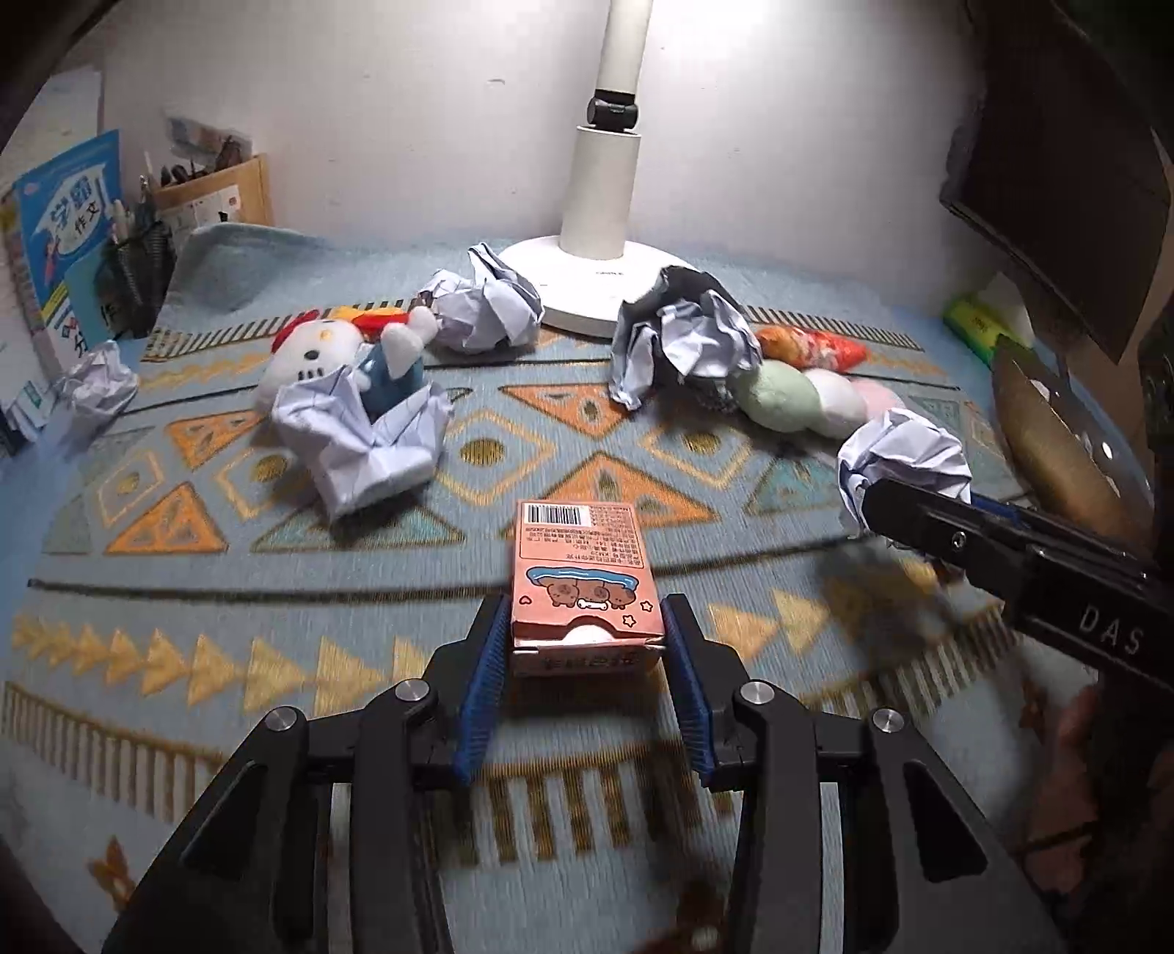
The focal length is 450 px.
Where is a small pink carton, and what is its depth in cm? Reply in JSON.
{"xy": [577, 566], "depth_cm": 12.5}
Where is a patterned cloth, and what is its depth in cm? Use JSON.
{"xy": [221, 661], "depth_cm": 10.8}
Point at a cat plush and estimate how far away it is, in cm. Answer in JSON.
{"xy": [316, 360], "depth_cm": 16.0}
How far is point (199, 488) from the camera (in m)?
0.15
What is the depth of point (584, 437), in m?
0.20
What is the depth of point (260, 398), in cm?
15.9
